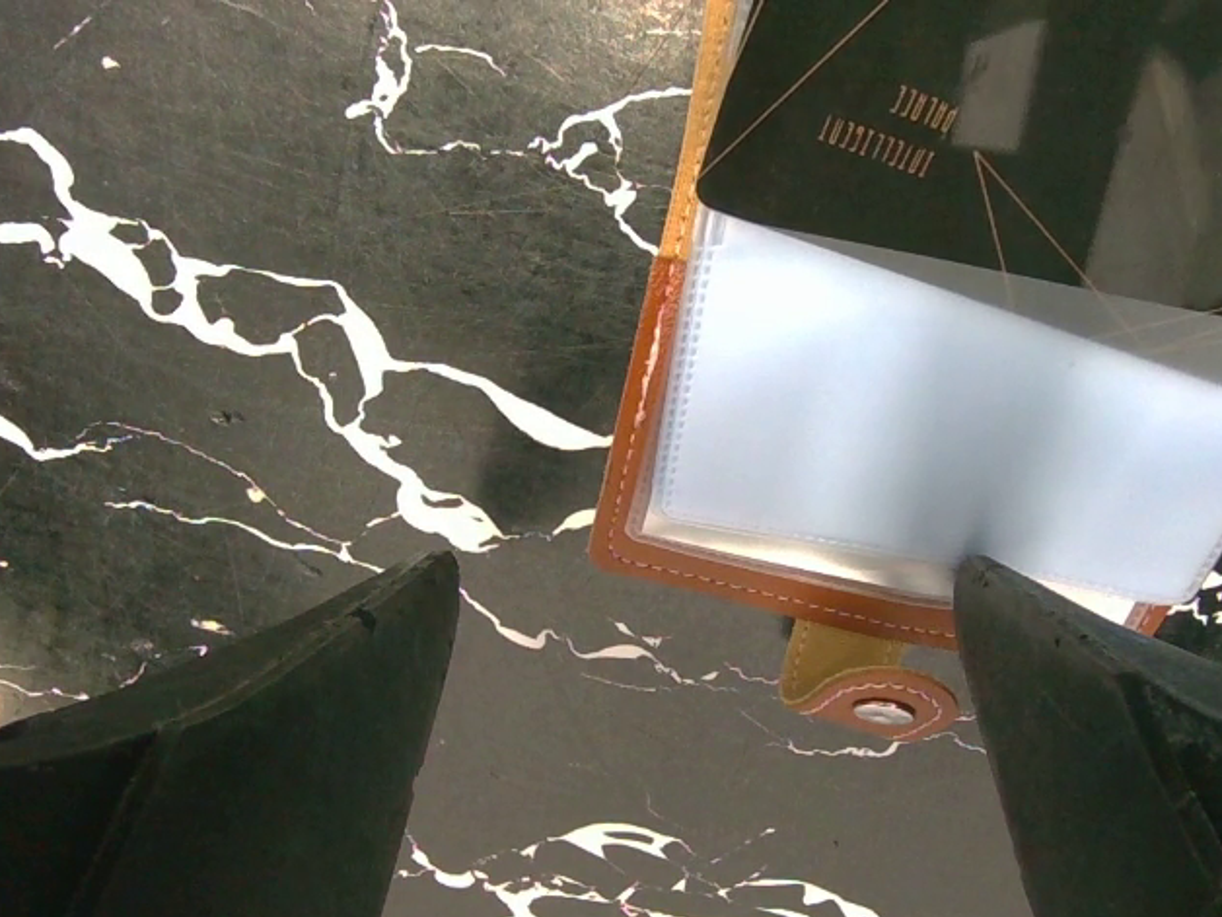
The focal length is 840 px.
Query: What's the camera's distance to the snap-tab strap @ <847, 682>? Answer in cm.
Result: Roughly 15.3 cm
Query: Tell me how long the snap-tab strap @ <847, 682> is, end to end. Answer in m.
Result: Roughly 0.035 m
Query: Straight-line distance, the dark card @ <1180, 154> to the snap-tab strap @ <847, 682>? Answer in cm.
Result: Roughly 9.8 cm
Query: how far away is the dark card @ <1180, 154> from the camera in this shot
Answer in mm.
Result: Roughly 107 mm
